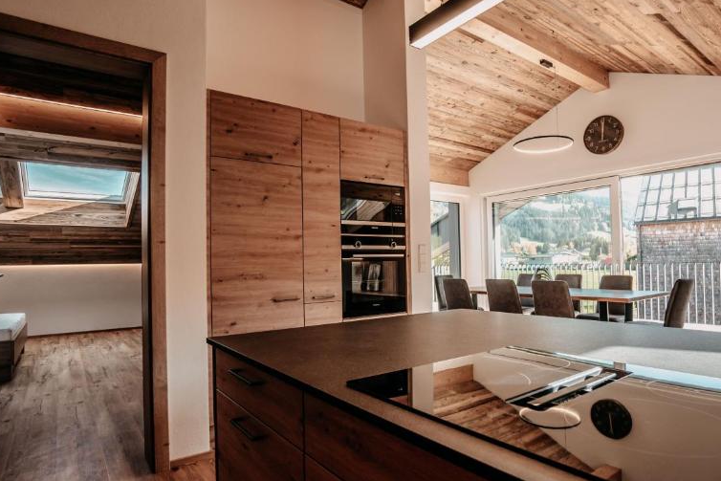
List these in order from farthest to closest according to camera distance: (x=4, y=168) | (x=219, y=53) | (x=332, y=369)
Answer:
(x=4, y=168)
(x=219, y=53)
(x=332, y=369)

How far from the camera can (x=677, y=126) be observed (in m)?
4.61

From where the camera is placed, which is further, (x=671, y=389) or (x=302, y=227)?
(x=302, y=227)

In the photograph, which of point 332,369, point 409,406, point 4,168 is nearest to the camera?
point 409,406

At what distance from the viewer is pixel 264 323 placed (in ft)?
9.47

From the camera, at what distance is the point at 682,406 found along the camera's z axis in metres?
0.67

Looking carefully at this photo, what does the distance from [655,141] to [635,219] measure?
36.1 inches

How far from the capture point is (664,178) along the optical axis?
4905mm

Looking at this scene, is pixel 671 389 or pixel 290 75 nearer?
pixel 671 389

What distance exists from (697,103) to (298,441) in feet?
17.8

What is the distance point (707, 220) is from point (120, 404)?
19.8ft

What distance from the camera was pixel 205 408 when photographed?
2.52m

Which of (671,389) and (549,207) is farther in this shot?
(549,207)

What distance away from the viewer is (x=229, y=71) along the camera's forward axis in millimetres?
3519

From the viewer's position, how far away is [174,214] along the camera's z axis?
2475 millimetres

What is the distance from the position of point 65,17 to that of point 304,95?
6.05 feet

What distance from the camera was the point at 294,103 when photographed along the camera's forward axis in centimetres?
378

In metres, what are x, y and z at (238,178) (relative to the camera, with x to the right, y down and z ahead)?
(-0.76, -0.39, 2.84)

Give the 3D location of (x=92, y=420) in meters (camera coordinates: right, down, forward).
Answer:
(-1.92, 1.30, 3.22)

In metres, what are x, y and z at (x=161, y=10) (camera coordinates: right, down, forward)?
(-1.09, -1.25, 2.53)

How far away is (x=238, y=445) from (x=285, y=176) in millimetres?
2007

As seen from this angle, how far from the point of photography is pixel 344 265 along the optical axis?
129 inches

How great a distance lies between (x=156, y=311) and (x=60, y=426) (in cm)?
149
